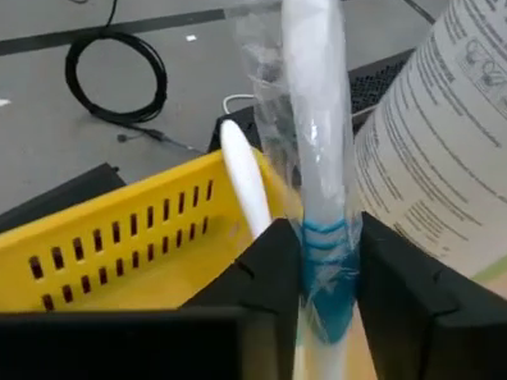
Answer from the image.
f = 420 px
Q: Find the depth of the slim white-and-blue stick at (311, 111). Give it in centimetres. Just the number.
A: 9.4
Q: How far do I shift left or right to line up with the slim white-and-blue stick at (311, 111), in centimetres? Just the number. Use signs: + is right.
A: -0.4
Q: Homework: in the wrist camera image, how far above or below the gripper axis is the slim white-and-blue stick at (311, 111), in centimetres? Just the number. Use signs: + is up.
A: 3.2
